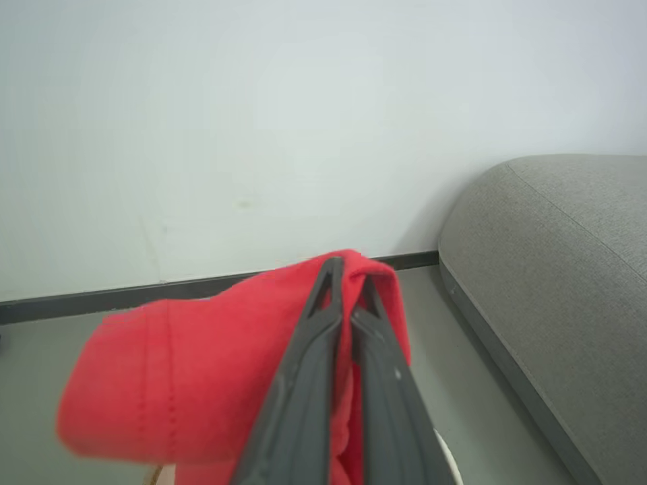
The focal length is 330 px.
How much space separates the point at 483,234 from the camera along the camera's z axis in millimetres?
539

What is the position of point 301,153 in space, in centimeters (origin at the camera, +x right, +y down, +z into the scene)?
(-3.1, -13.5, 50.9)

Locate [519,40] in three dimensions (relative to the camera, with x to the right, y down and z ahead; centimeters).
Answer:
(29.0, -29.9, 46.7)

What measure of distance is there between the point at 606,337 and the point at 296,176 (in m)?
0.477

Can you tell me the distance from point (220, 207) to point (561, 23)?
586mm

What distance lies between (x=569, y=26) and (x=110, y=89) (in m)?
0.638

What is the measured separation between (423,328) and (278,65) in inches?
21.16

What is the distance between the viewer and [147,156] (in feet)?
1.480

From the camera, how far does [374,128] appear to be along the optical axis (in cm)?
51.2

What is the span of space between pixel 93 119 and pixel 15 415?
1.417ft

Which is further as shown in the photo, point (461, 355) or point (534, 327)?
point (461, 355)

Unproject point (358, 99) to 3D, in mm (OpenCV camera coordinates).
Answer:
(53, -204, 473)

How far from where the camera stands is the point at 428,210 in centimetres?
67.2

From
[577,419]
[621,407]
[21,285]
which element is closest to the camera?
[621,407]

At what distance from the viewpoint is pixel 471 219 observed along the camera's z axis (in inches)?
22.22

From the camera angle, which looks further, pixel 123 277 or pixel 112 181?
pixel 123 277

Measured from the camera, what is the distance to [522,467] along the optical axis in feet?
1.578

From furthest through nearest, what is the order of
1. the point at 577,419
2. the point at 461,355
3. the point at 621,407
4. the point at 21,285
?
the point at 461,355
the point at 21,285
the point at 577,419
the point at 621,407

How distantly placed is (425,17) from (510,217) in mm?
308

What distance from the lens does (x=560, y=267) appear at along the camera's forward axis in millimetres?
420

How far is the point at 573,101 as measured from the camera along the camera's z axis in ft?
1.843

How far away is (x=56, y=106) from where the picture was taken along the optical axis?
38.5 centimetres

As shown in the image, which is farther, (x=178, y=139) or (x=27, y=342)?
(x=27, y=342)
